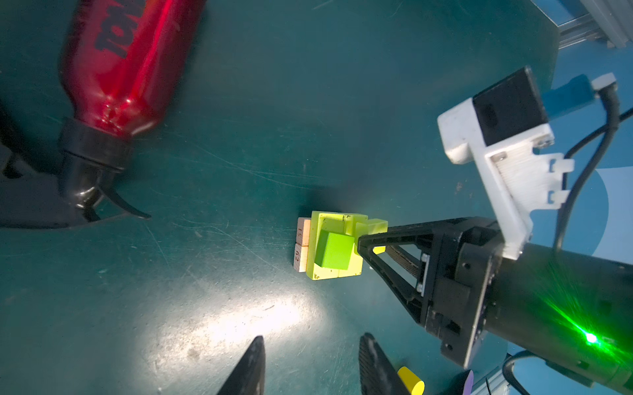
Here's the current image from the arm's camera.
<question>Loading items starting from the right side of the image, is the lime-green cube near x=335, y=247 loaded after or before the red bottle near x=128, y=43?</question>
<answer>before</answer>
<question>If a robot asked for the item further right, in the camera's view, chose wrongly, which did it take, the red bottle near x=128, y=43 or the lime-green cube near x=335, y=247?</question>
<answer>the red bottle</answer>
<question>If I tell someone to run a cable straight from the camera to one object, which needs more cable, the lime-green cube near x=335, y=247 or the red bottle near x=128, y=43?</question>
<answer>the lime-green cube</answer>
